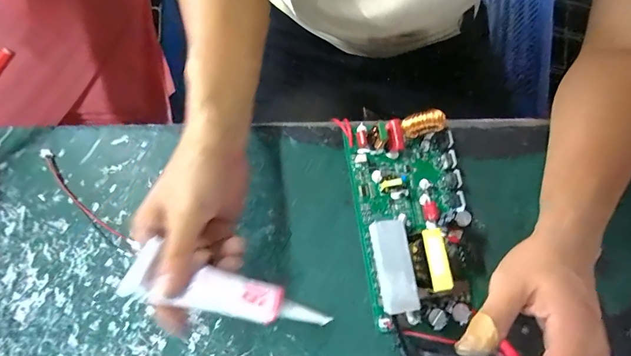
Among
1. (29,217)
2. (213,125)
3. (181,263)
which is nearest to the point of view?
(181,263)

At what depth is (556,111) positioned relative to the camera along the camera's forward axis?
359mm

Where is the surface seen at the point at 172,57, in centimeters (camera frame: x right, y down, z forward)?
(-32.7, -27.6, 82.1)

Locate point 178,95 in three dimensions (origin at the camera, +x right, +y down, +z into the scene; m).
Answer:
(-0.313, -0.187, 0.816)

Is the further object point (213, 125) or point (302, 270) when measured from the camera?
point (302, 270)

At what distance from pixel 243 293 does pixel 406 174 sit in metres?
0.189

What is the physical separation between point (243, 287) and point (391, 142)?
18.9 cm

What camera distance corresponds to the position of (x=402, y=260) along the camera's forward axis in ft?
0.920

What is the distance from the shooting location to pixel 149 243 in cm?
24.3

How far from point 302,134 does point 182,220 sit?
157 millimetres

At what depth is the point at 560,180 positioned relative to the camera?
304 mm

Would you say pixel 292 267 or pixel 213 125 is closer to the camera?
pixel 213 125

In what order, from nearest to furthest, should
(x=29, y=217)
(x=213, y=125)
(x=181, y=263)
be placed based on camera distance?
(x=181, y=263)
(x=213, y=125)
(x=29, y=217)

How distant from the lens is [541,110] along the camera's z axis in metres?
0.721

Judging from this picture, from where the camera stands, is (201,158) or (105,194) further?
(105,194)

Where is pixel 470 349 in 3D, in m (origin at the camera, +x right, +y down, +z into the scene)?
(0.099, 0.110, 0.230)

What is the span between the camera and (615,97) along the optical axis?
318 millimetres

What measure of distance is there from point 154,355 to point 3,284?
0.147 m

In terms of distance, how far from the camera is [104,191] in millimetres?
331

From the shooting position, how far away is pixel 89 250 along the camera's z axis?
1.051ft

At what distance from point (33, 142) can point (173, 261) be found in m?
0.221

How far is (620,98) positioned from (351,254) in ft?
0.900

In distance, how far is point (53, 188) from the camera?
1.088ft
